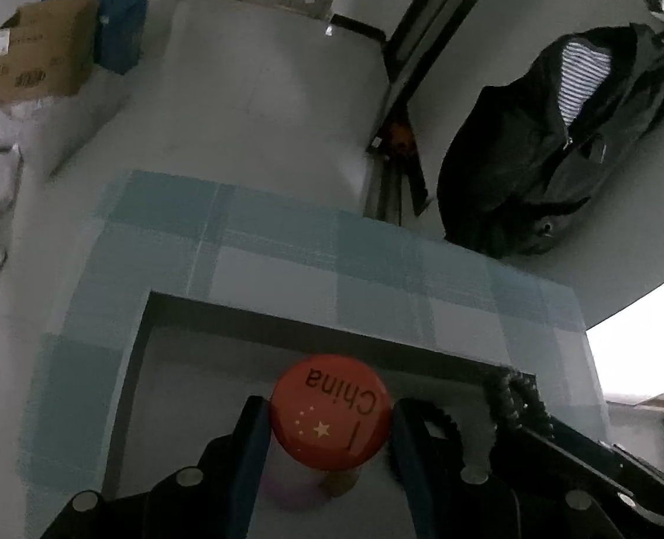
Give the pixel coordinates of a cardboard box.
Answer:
[37,57]

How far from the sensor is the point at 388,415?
113 mm

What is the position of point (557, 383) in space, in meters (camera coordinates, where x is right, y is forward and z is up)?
(0.192, 0.251, -0.090)

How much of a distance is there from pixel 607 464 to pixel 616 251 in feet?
1.352

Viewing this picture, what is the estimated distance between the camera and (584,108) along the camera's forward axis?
1.157 ft

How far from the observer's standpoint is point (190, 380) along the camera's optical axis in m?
0.146

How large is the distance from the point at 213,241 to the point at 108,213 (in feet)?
0.227

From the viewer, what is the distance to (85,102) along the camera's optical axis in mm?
674

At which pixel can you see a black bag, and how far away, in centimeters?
(564, 144), 37.9 centimeters

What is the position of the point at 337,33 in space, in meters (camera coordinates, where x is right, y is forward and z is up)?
(0.037, 1.831, 1.429)

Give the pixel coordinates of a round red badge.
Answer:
[325, 390]

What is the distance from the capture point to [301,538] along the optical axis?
0.421 feet

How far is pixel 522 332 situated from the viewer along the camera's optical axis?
0.875 feet

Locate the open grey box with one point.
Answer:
[307, 318]

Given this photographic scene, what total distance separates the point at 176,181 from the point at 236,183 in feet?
2.112

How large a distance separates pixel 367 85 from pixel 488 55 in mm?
784

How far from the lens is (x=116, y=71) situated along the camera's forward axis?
87.2 centimetres

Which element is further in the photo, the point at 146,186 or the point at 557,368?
the point at 557,368

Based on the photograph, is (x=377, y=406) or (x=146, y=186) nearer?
(x=377, y=406)

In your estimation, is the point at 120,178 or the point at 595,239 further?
the point at 595,239

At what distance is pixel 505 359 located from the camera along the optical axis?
243mm
